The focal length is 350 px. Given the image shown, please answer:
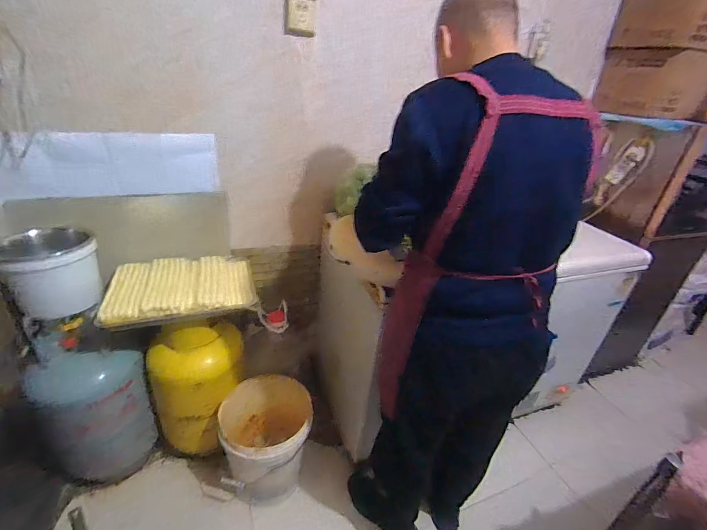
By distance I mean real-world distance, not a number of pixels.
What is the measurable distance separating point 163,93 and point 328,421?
127.2 centimetres

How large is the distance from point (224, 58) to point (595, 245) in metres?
1.504

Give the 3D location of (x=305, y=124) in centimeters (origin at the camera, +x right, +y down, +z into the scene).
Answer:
(-16.7, -48.9, 121.6)

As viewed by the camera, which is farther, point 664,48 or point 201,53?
point 664,48

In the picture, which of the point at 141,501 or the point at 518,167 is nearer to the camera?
the point at 518,167

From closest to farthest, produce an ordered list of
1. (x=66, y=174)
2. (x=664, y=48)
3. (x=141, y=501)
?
(x=66, y=174), (x=141, y=501), (x=664, y=48)

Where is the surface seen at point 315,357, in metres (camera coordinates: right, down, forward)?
(-0.160, 0.391, 1.485)

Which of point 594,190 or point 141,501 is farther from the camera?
point 594,190

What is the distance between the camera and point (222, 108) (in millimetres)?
1130

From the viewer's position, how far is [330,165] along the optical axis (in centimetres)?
130.6

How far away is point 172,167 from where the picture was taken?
3.598 ft

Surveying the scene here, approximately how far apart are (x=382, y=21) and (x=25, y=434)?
1.775 metres

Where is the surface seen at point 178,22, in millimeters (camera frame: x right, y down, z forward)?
(-487, -678, 977)

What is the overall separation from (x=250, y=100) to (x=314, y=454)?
1.282m

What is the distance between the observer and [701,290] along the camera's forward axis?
1774 mm

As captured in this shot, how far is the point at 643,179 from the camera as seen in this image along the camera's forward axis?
144.1cm

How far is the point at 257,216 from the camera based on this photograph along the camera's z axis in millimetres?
1303

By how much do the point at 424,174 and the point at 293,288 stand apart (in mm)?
957

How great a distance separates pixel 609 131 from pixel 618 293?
698mm

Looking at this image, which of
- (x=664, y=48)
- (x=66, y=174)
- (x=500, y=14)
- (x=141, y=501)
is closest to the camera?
(x=500, y=14)

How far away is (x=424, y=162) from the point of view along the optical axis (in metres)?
0.577

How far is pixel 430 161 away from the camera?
1.887ft

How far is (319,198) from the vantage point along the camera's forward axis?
4.428 feet
